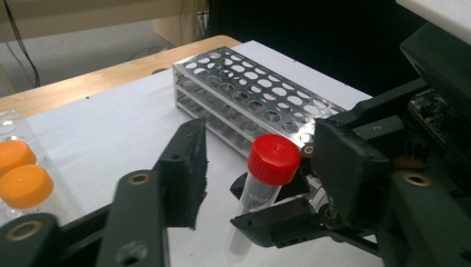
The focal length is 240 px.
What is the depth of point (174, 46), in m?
1.981
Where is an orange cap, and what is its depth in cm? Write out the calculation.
Pixel: (27, 184)
Opposite edges: (26, 165), (26, 207)
Span in the image = 207 - 165 = 42 px
Physical span ≈ 2.2 cm
Distance from the camera = focal length · physical span / span in the image = 240 · 2.2 / 42 = 12.6 cm
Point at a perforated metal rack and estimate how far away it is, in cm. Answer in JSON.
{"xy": [252, 102], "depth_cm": 28.0}
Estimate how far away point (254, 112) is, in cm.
26.6
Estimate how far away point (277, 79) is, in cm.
33.3
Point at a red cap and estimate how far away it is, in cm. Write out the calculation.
Pixel: (273, 160)
Opposite edges: (251, 148), (295, 170)
Span in the image = √((295 - 251)² + (170 - 148)²) = 49 px
Physical span ≈ 2.0 cm
Distance from the camera = focal length · physical span / span in the image = 240 · 2.0 / 49 = 9.8 cm
